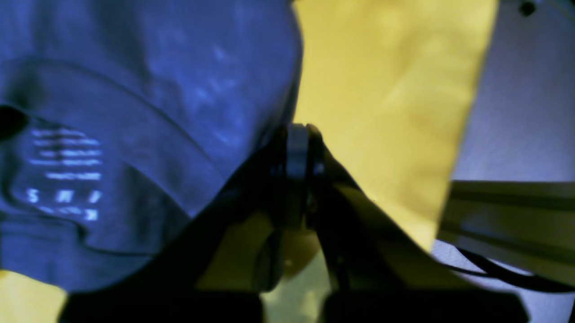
**Taking depth into account, what's the distance between pixel (186, 72) and pixel (351, 55) (millimetres)? Roughly is fine. Just the number.**
84

**is pixel (120, 21) further away than 50 mm from cam**
yes

**Could you work out the distance between pixel (454, 143) and pixel (453, 59) (millimetres)? Roughly is fine. Just the number.**
49

**Tell me the distance from the camera to pixel (186, 72). Measure in millimetres. Roughly is fine. Just the number.**
115

**Estimate the distance from the camera to pixel (204, 43). Measure in millimetres. Roughly is fine. Just the number.**
117

**At what distance from the camera does pixel (454, 143) appear (millimetres)? Roughly is fine. Just the number.**
134

**At what distance from the camera does pixel (382, 77) appear (millimetres)? Roughly is fine. Just the number.**
131

**Depth reading at pixel (351, 55) (millimetres)? Roughly is fine. Just the number.**
129

